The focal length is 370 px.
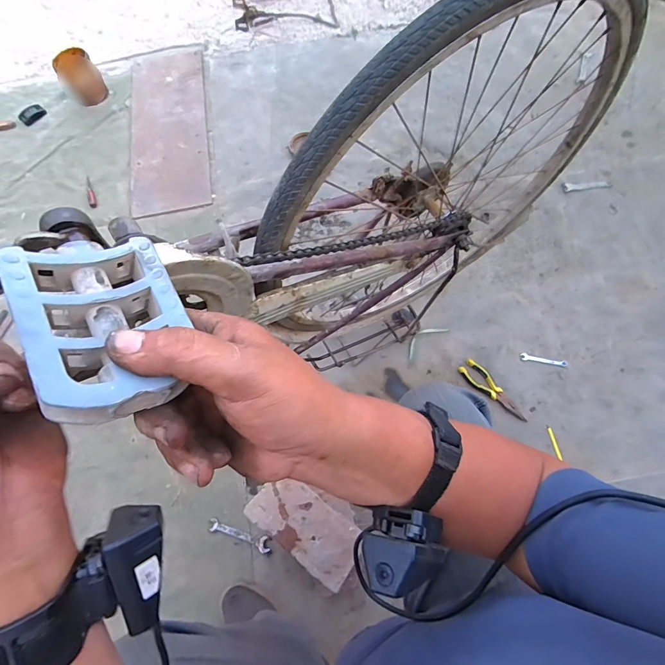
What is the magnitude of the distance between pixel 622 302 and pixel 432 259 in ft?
2.163

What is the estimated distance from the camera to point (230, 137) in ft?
4.106

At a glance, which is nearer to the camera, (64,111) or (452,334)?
(452,334)

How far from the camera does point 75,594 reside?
7.85 inches

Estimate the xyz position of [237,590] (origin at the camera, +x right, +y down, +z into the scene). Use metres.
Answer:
(-0.199, 0.539, 0.775)

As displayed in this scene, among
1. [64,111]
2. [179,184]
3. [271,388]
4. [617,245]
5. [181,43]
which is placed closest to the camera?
[271,388]

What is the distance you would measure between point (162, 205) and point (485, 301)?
1.008 metres

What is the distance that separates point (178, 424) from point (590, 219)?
1.254 m

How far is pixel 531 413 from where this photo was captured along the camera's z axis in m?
0.880

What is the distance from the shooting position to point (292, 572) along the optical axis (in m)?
0.796

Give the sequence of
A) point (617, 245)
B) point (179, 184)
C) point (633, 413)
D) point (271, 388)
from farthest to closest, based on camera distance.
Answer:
point (179, 184), point (617, 245), point (633, 413), point (271, 388)

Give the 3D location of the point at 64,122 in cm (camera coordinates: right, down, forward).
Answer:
(-93.4, -73.3, 129.6)

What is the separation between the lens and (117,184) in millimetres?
1190

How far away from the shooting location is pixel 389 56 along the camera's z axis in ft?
1.026

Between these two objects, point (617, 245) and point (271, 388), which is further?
point (617, 245)

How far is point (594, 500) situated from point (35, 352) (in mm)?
322

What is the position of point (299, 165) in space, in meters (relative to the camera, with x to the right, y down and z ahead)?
(-0.032, -0.163, 0.361)

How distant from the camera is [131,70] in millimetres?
1373

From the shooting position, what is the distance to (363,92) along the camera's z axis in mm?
322

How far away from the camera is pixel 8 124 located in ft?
4.261

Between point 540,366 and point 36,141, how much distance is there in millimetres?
1723

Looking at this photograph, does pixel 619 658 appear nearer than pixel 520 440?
Yes

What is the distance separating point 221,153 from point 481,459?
126.8 cm
